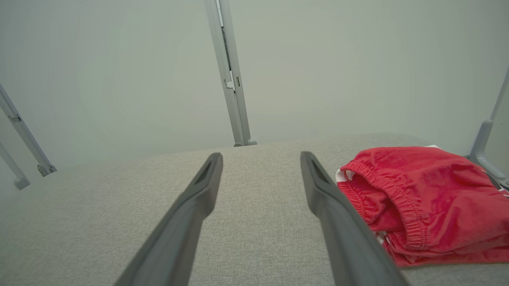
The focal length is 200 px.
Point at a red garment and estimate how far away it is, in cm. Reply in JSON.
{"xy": [423, 195], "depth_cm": 20.3}
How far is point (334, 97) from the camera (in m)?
0.728
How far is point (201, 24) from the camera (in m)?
0.652
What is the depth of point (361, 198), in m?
0.229
